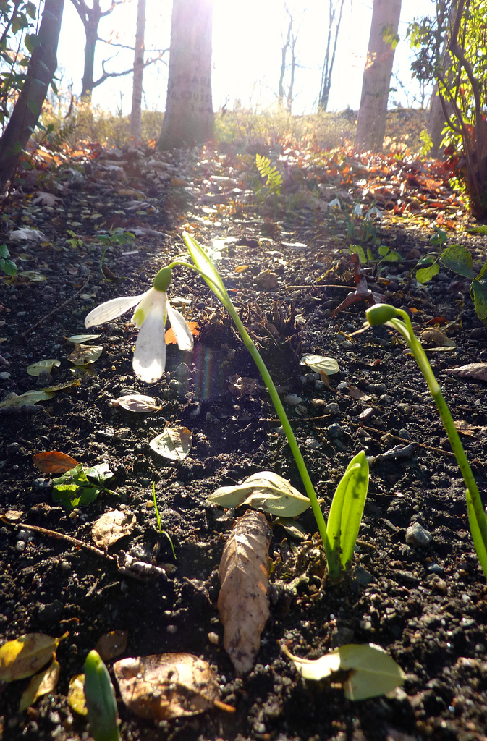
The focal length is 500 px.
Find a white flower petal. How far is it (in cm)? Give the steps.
Position in the image: (151, 344)
Edge pixels: (147, 382), (156, 291)
Size in the image = sqrt((156 - 147)^2 + (382 - 291)^2) = 91 px
Physical size: about 2.8 cm
Distance = focal length * physical size / size in the image = 500 * 2.8 / 91 = 15.4 cm
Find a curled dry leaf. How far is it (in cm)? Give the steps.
Position in the image: (244, 589)
Edge pixels: (239, 675), (249, 512)
Size in the image = sqrt((249 - 239)^2 + (675 - 512)^2) = 163 px
Physical size: about 5.2 cm
Distance = focal length * physical size / size in the image = 500 * 5.2 / 163 = 16.0 cm
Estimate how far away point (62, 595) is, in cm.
16.7
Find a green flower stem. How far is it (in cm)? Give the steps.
Position in the image: (278, 412)
Edge pixels: (189, 263), (336, 574)
Size in the image = sqrt((336 - 189)^2 + (574 - 263)^2) = 344 px
Physical size: about 10.7 cm
Distance = focal length * physical size / size in the image = 500 * 10.7 / 344 = 15.6 cm
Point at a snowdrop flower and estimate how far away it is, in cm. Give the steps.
Position in the image: (148, 325)
Edge pixels: (136, 296), (163, 371)
Size in the image = sqrt((163 - 136)^2 + (371 - 296)^2) = 80 px
Physical size: about 2.5 cm
Distance = focal length * physical size / size in the image = 500 * 2.5 / 80 = 15.6 cm
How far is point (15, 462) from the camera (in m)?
0.220
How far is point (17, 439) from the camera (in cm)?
23.2
